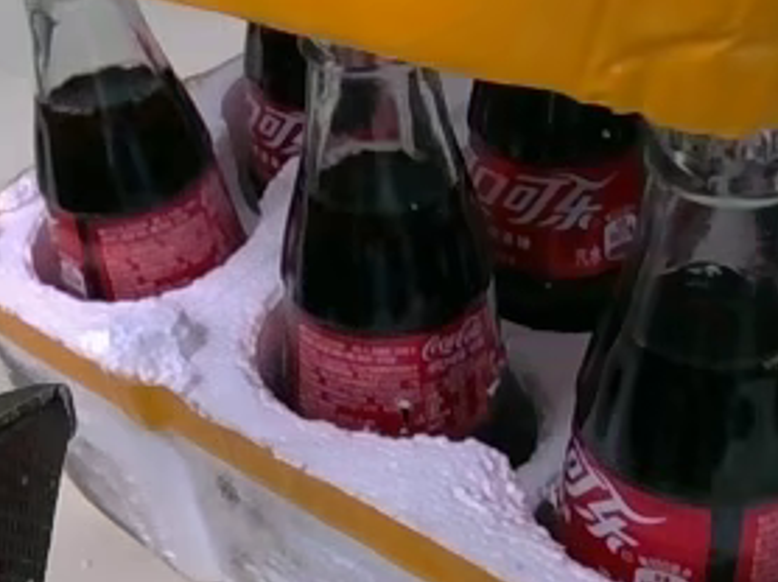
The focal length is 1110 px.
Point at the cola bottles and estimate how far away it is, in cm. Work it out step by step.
Position in the image: (379, 300)
Edges: (377, 431), (441, 90)
Size in the image = √((441 - 377)² + (431 - 90)²) = 347 px
Physical size ≈ 7.6 cm
Depth = focal length × physical size / size in the image = 1110 × 7.6 / 347 = 24.3 cm
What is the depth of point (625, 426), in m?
0.201
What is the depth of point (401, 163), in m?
0.225
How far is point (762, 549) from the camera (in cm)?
20.0
